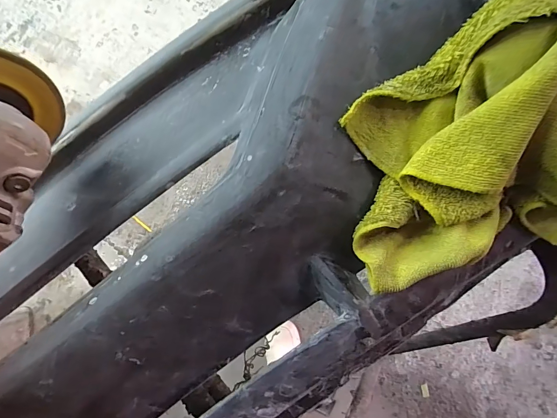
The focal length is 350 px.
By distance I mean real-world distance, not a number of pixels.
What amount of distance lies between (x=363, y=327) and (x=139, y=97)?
0.899ft

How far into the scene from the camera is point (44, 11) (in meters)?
1.283

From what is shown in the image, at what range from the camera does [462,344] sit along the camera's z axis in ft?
3.185

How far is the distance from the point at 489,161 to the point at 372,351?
8.37 inches

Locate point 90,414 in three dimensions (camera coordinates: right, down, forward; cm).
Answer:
(-15.0, 16.3, 26.8)

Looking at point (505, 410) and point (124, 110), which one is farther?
point (505, 410)

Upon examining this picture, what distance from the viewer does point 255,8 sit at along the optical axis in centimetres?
31.0

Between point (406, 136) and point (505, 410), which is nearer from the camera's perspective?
point (406, 136)

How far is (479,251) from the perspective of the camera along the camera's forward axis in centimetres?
26.7

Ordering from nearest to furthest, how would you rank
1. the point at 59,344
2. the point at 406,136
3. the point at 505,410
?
the point at 59,344 < the point at 406,136 < the point at 505,410

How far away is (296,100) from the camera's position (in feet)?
0.827

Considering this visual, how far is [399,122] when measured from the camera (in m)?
0.291

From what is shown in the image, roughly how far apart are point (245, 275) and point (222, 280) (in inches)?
0.68

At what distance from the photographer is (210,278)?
0.252 m

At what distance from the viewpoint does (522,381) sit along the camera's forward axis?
3.055 feet

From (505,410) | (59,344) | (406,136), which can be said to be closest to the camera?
(59,344)

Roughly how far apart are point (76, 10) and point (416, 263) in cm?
151.5

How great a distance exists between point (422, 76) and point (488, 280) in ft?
3.202

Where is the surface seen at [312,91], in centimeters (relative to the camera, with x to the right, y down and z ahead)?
(2.4, -8.3, 25.5)

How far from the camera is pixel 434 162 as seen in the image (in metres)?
0.261

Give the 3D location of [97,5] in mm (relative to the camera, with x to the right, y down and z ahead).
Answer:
(-658, -736, 1291)

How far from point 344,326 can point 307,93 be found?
18.3 centimetres

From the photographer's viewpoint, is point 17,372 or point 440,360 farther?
point 440,360
